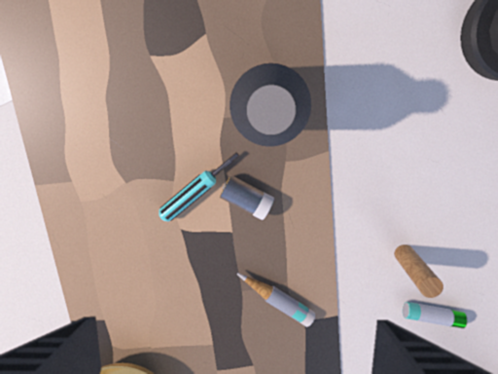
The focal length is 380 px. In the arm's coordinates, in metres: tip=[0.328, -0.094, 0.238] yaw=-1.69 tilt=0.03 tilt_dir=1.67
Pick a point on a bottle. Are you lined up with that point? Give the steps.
Bottle: pixel (270, 104)
Spot straight below the gripper: (257, 152)
Error right in the picture ≈ 0.010 m
Error up in the picture ≈ 0.058 m
Picture right, in the arm's axes = (cos(yaw), sin(yaw)) = (cos(-1.69), sin(-1.69)) = (-0.119, -0.993)
Picture up, in the arm's axes = (-sin(yaw), cos(yaw)) = (0.993, -0.119)
Move = error right * picture right + error up * picture up = 0.010 * (-0.119, -0.993) + 0.058 * (0.993, -0.119) = (0.056, -0.017) m
New position = tip + move = (0.328, -0.094) + (0.056, -0.017) = (0.384, -0.111) m
Length of the move = sqrt(0.056^2 + (-0.017)^2) = 0.059 m
Lined up (within 0.02 m)? 0.059 >= 0.02, so no
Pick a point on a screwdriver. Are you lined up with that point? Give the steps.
Screwdriver: pixel (192, 192)
Spot straight below the gripper: (257, 152)
Error right in the picture ≈ -0.066 m
Error up in the picture ≈ -0.038 m
Picture right, in the arm's axes = (cos(yaw), sin(yaw)) = (cos(-1.69), sin(-1.69)) = (-0.119, -0.993)
Picture up, in the arm's axes = (-sin(yaw), cos(yaw)) = (0.993, -0.119)
Move = error right * picture right + error up * picture up = -0.066 * (-0.119, -0.993) + (-0.038) * (0.993, -0.119) = (-0.030, 0.070) m
New position = tip + move = (0.328, -0.094) + (-0.030, 0.070) = (0.298, -0.024) m
Length of the move = sqrt((-0.030)^2 + 0.070^2) = 0.076 m
Lined up (within 0.02 m)? 0.076 >= 0.02, so no
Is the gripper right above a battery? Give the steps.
Battery: pixel (246, 197)
Spot straight below the gripper: (257, 152)
Error right in the picture ≈ -0.010 m
Error up in the picture ≈ -0.040 m
Picture right, in the arm's axes = (cos(yaw), sin(yaw)) = (cos(-1.69), sin(-1.69)) = (-0.119, -0.993)
Picture up, in the arm's axes = (-sin(yaw), cos(yaw)) = (0.993, -0.119)
Move = error right * picture right + error up * picture up = -0.010 * (-0.119, -0.993) + (-0.040) * (0.993, -0.119) = (-0.039, 0.015) m
New position = tip + move = (0.328, -0.094) + (-0.039, 0.015) = (0.289, -0.079) m
Length of the move = sqrt((-0.039)^2 + 0.015^2) = 0.042 m
Lined up (within 0.02 m)? 0.042 >= 0.02, so no
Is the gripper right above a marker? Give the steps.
Marker: pixel (281, 301)
Spot straight below the gripper: (257, 152)
Error right in the picture ≈ 0.029 m
Error up in the picture ≈ -0.160 m
Picture right, in the arm's axes = (cos(yaw), sin(yaw)) = (cos(-1.69), sin(-1.69)) = (-0.119, -0.993)
Picture up, in the arm's axes = (-sin(yaw), cos(yaw)) = (0.993, -0.119)
Move = error right * picture right + error up * picture up = 0.029 * (-0.119, -0.993) + (-0.160) * (0.993, -0.119) = (-0.162, -0.010) m
New position = tip + move = (0.328, -0.094) + (-0.162, -0.010) = (0.166, -0.104) m
Length of the move = sqrt((-0.162)^2 + (-0.010)^2) = 0.162 m
Lined up (within 0.02 m)? 0.162 >= 0.02, so no
